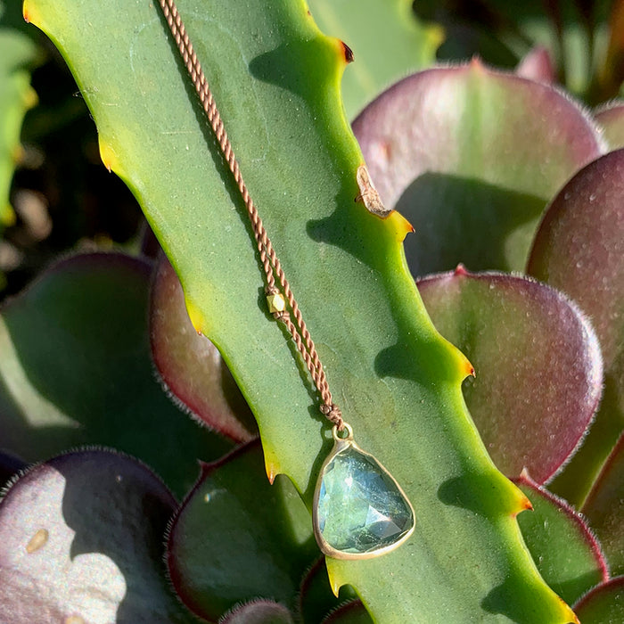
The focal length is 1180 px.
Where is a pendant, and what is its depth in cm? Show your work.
Position in the image: (357, 504)
Edge pixels: (334, 426), (373, 556)
Size in the image = sqrt((373 - 334)^2 + (556 - 426)^2) = 136 px
Real size: about 1.6 cm
Depth = focal length * real size / size in the image = 1180 * 1.6 / 136 = 13.9 cm
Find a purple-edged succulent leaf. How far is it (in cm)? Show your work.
Position in the image: (472, 160)
Edge pixels: (373, 180), (599, 137)
Size in the image = sqrt((599 - 373)^2 + (180 - 137)^2) = 230 px
Real size: about 3.2 cm
Depth = focal length * real size / size in the image = 1180 * 3.2 / 230 = 16.4 cm
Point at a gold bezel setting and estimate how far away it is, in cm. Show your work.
Position in the image: (381, 471)
Edge pixels: (344, 424), (365, 558)
Size in the image = sqrt((365 - 344)^2 + (558 - 424)^2) = 136 px
Real size: about 1.5 cm
Depth = focal length * real size / size in the image = 1180 * 1.5 / 136 = 13.0 cm
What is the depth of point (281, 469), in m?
0.135
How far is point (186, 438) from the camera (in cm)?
16.5
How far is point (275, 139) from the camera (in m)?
0.134
